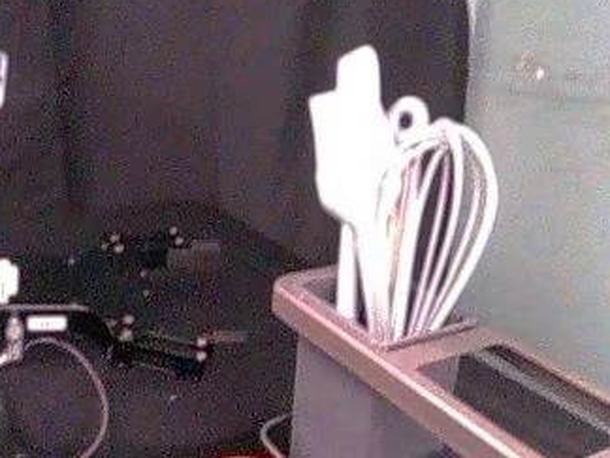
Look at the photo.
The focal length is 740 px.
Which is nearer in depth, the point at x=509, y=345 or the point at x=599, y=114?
The point at x=509, y=345.
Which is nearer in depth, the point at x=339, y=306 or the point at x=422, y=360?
The point at x=422, y=360.
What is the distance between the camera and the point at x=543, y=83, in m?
0.867 m.
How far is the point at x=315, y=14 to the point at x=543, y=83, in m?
0.267 m.
